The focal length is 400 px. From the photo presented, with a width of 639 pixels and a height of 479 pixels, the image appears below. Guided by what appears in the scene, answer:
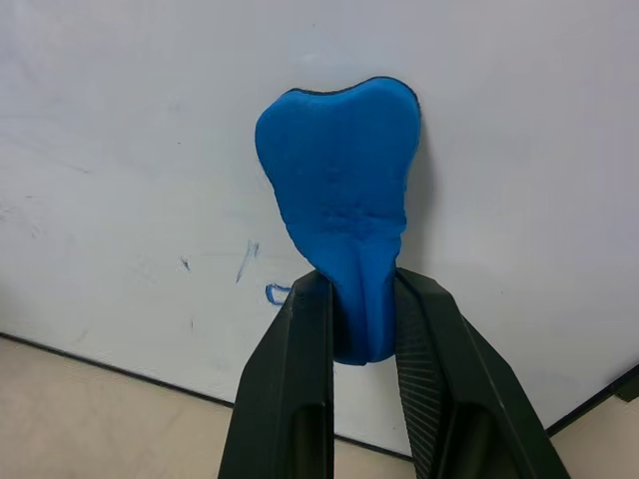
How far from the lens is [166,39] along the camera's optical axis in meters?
0.098

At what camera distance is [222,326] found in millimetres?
161

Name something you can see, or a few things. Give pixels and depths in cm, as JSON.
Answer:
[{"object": "drawings", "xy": [269, 293], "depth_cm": 14.4}]

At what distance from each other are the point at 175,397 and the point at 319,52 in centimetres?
17.2

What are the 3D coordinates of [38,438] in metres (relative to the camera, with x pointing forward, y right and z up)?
(0.172, -0.122, -0.088)

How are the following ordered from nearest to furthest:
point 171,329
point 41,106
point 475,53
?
1. point 475,53
2. point 41,106
3. point 171,329

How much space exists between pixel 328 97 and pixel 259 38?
2.7 cm

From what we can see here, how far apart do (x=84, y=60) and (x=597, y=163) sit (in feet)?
0.444

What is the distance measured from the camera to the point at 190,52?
99 mm

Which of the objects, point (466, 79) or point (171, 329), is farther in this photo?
point (171, 329)

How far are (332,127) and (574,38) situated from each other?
54mm

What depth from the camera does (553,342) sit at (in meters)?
0.129

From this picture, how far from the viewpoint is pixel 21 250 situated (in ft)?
0.512

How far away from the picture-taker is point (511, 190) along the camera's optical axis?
0.103m

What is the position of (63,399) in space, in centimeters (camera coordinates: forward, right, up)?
(18.2, -11.7, -7.5)

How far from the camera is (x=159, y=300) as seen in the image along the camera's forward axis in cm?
15.9

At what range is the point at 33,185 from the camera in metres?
0.135

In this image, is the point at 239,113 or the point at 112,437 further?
the point at 112,437
